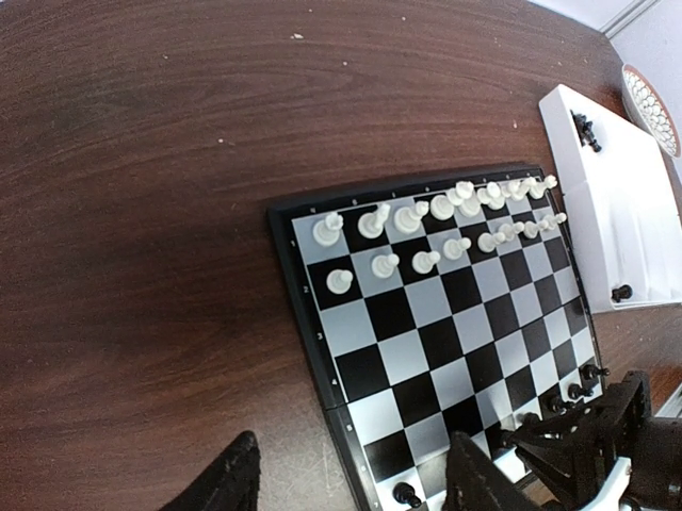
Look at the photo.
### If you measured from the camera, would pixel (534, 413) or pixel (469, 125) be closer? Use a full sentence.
In the depth comparison of pixel (534, 413) and pixel (469, 125), the closer one is pixel (534, 413).

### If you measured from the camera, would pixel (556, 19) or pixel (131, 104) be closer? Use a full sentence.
In the depth comparison of pixel (556, 19) and pixel (131, 104), the closer one is pixel (131, 104).

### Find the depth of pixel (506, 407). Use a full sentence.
The depth at pixel (506, 407) is 0.26 m.

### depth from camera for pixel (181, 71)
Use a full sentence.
The range from the camera to pixel (181, 71) is 0.26 m.

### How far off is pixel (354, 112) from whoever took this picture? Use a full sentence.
From the viewpoint of this photo, pixel (354, 112) is 0.29 m away.

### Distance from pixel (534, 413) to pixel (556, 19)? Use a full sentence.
Measured point to point, pixel (556, 19) and pixel (534, 413) are 0.67 m apart.

